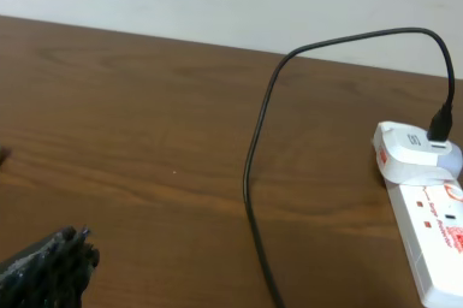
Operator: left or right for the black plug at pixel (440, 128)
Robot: right
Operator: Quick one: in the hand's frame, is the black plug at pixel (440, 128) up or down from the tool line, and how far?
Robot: down: 8.6 centimeters
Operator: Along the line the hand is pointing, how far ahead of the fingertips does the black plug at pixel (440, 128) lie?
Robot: approx. 23.6 centimeters
